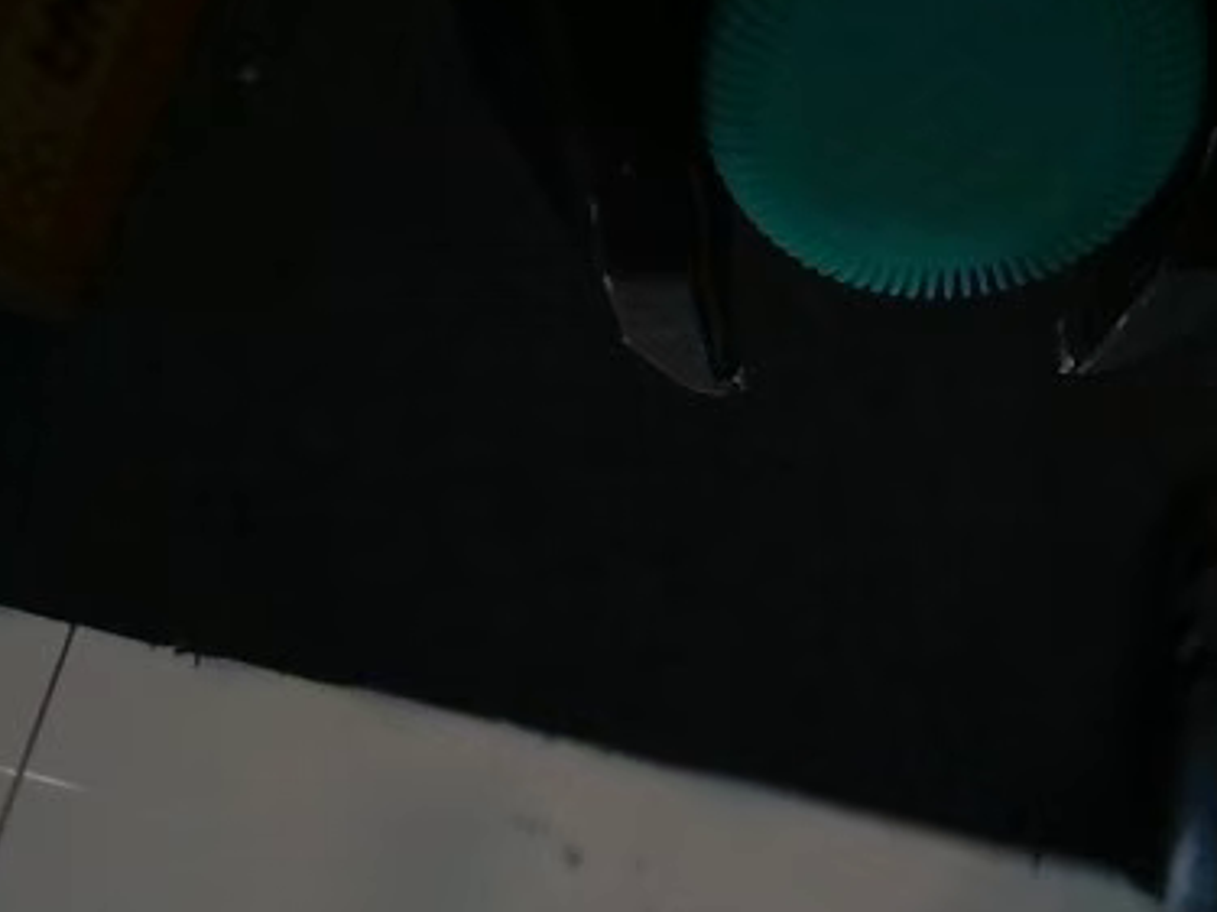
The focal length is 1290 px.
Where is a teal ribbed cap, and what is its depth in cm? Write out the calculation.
Pixel: (958, 17)
Edges: (709, 16), (1202, 16)
Apparent span = 1202 - 709 = 493 px
Actual span ≈ 2.8 cm
Depth = focal length · actual span / apparent span = 1290 · 2.8 / 493 = 7.3 cm
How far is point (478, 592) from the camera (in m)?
0.599
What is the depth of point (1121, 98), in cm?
7.3
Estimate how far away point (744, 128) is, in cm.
7.5
